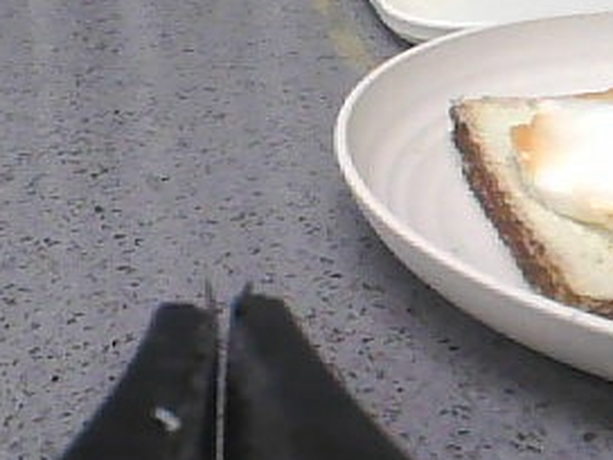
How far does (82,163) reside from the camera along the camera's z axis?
338 mm

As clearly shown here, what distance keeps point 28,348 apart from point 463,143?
0.444 ft

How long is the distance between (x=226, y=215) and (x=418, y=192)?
5.3 centimetres

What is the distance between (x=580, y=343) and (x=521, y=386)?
1.12 inches

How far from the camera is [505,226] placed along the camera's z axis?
279mm

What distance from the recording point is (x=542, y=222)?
0.266 meters

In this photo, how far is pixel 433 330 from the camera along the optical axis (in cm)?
26.0

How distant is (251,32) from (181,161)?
0.393 ft

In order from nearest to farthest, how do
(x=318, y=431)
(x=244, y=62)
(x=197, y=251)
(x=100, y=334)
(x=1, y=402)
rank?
(x=318, y=431) < (x=1, y=402) < (x=100, y=334) < (x=197, y=251) < (x=244, y=62)

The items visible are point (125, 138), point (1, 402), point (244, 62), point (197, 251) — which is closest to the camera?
point (1, 402)

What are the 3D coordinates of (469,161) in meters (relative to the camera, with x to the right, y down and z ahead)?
(0.045, -0.019, 0.308)

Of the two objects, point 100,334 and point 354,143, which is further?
point 354,143

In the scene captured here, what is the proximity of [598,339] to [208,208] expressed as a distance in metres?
0.131

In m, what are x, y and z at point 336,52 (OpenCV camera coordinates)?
(0.012, -0.068, 0.420)

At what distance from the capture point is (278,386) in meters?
0.096

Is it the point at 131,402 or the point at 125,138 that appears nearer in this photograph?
the point at 131,402

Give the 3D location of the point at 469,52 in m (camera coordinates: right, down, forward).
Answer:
(0.052, -0.056, 0.351)

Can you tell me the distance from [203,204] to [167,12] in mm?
178

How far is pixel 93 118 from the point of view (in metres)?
0.369

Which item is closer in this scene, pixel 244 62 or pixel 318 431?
pixel 318 431

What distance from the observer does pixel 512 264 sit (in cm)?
27.7

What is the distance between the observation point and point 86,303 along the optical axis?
272mm

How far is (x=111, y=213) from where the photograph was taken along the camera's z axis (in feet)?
1.020
